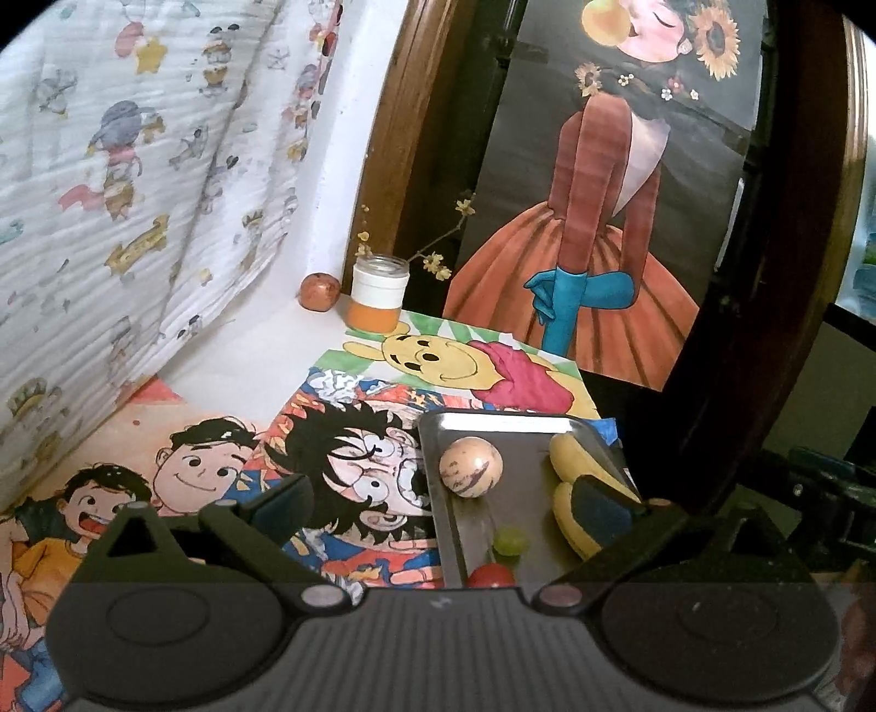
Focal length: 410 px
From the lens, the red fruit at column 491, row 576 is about 24.2 centimeters away.
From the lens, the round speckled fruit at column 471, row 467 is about 31.5 centimeters away.
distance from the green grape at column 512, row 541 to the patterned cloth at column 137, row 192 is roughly 38.2 centimeters
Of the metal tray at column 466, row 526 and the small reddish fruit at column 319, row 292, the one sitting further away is the small reddish fruit.
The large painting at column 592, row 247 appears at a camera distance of 80.9 centimeters.
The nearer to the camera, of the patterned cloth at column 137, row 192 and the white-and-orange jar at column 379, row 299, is the patterned cloth.
